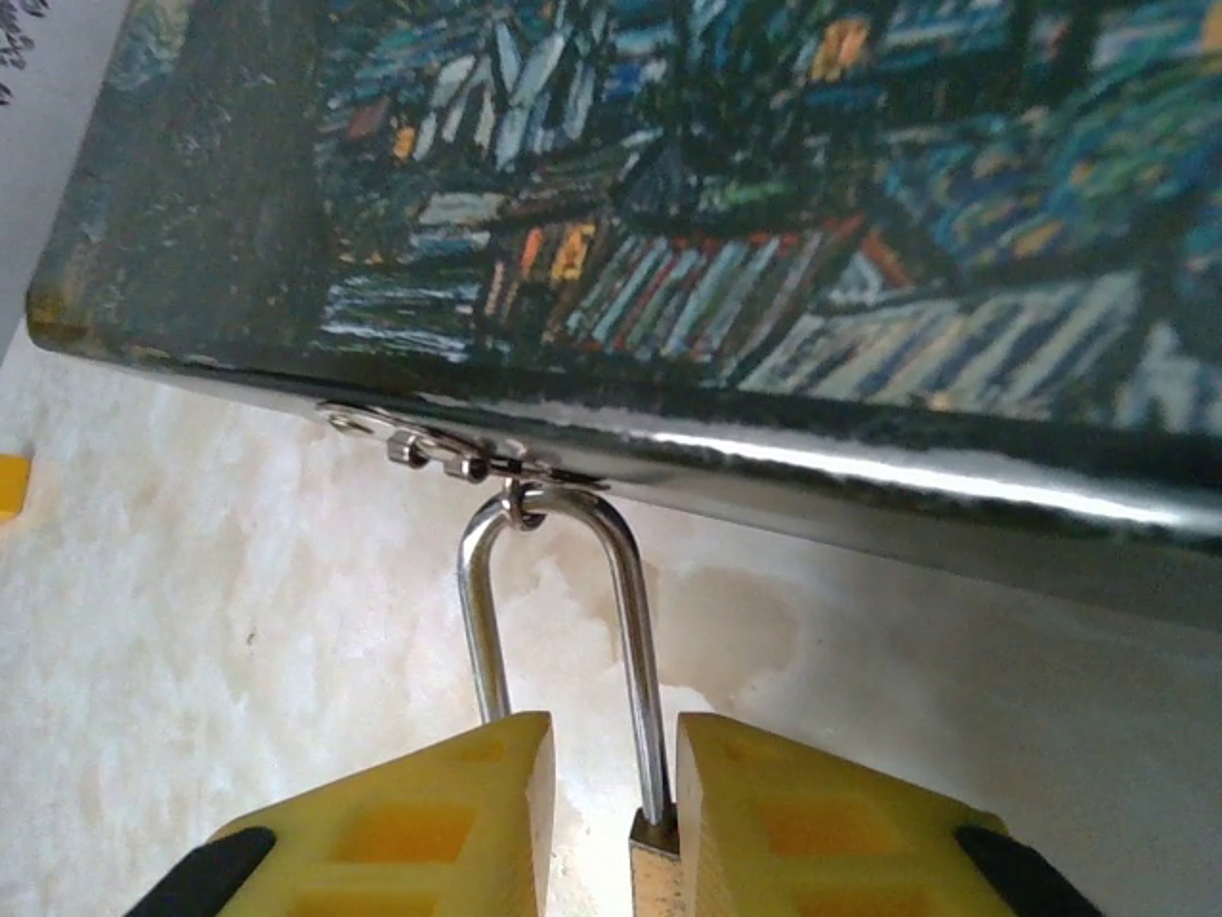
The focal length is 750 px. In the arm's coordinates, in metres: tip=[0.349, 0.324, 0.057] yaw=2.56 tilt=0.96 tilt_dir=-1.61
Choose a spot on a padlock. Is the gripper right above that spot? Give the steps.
Padlock: pixel (524, 505)
Spot straight below the gripper: (651, 748)
Gap right in the picture ≈ -0.003 m
Gap up in the picture ≈ 0.029 m
Picture right, in the arm's axes = (cos(yaw), sin(yaw)) = (cos(2.56), sin(2.56)) = (-0.836, 0.549)
Picture up, in the arm's axes = (-sin(yaw), cos(yaw)) = (-0.549, -0.836)
Move = gap right × picture right + gap up × picture up = -0.003 × (-0.836, 0.549) + 0.029 × (-0.549, -0.836) = (-0.013, -0.026) m
Goal = tip + move = (0.349, 0.324) + (-0.013, -0.026) = (0.336, 0.298) m
Length of the move = √((-0.013)² + (-0.026)²) = 0.029 m
Lined up (within 0.02 m)? 0.029 ≥ 0.02, so no
